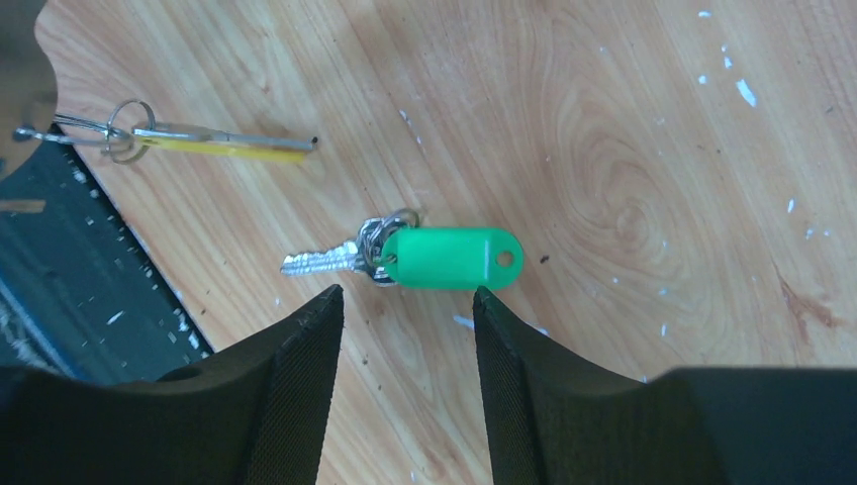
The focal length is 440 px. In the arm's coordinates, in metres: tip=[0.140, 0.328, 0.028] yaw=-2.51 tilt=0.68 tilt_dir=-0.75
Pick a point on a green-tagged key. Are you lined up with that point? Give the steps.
Green-tagged key: pixel (436, 258)
Going straight down, the gripper lands at: (410, 290)
Error right in the image ≈ 0.008 m
Error up in the image ≈ 0.013 m
Image right, in the arm's axes = (cos(yaw), sin(yaw)) = (cos(-2.51), sin(-2.51)) = (-0.807, -0.590)
Image up, in the arm's axes = (-sin(yaw), cos(yaw)) = (0.590, -0.807)
Move = error right × image right + error up × image up = 0.008 × (-0.807, -0.590) + 0.013 × (0.590, -0.807) = (0.001, -0.015) m
Goal = tip + move = (0.140, 0.328) + (0.001, -0.015) = (0.141, 0.313) m
Length of the move = √(0.001² + (-0.015)²) = 0.015 m
Lined up (within 0.02 m)? 0.015 < 0.02, so yes
